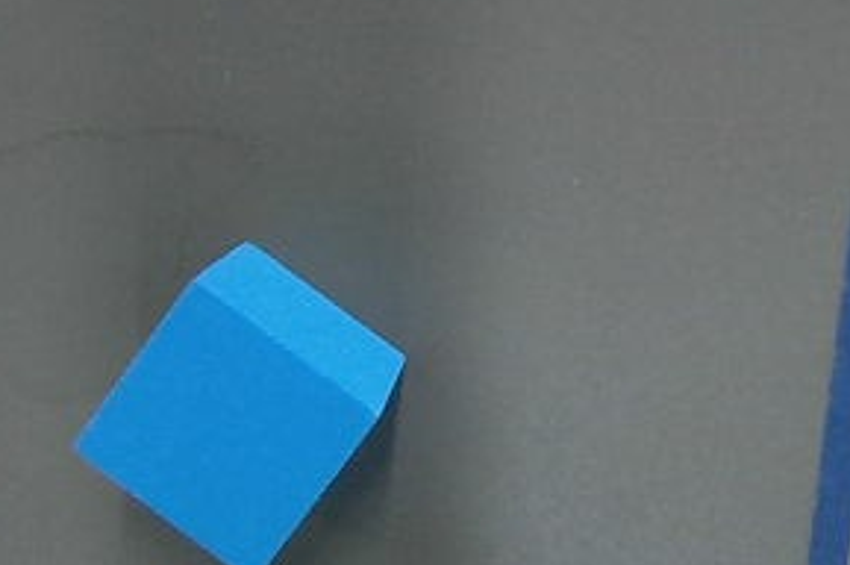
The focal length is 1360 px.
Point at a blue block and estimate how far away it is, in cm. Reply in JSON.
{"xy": [254, 392], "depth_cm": 29.3}
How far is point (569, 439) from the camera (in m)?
0.35
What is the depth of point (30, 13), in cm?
34.5
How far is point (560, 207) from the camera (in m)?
0.34
